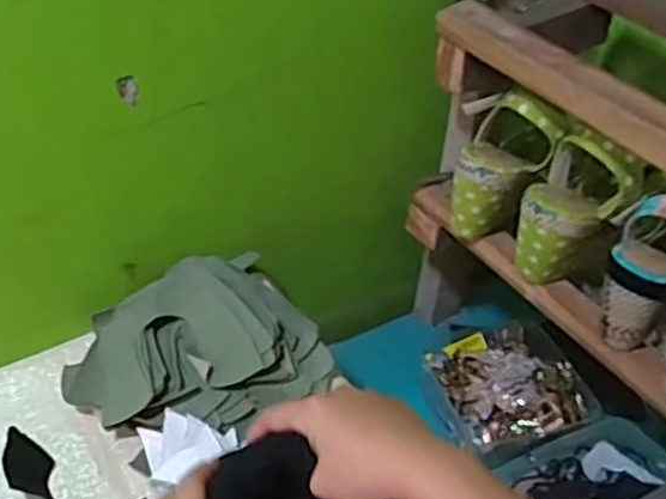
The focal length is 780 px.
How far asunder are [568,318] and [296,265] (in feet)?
1.134

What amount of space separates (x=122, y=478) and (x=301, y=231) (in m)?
0.373

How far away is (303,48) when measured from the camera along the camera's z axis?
2.617ft

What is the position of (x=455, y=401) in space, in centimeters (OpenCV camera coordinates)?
(13.5, 17.5, 88.9)

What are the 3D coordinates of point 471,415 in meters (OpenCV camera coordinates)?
(0.150, 0.189, 0.878)

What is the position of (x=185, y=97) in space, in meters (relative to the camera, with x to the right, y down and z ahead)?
(-0.142, -0.140, 0.737)

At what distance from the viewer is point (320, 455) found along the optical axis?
448mm

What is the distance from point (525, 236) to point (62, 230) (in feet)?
1.418

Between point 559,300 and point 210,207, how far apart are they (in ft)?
1.181

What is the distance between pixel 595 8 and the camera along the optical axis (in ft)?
2.744

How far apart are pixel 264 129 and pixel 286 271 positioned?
207 millimetres

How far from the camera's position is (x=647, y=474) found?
2.750 ft

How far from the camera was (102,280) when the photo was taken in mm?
801

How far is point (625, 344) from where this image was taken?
689mm

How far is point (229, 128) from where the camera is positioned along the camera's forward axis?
2.586 ft

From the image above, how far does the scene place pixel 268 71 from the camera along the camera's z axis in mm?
786

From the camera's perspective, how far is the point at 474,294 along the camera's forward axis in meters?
1.117
